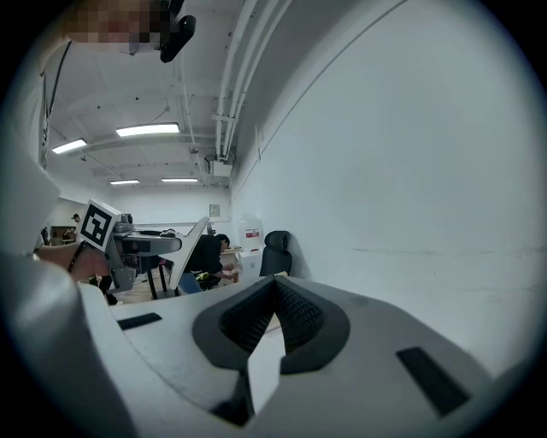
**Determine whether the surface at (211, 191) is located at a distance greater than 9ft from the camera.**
Yes.

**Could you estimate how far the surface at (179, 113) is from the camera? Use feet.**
7

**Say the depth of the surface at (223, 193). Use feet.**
22

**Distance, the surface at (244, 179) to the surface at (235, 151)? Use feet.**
5

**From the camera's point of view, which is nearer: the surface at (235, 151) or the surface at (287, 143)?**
surface at (287, 143)

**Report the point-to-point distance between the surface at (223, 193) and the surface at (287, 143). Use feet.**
21

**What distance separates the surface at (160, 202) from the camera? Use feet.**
17

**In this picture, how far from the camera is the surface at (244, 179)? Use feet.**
9

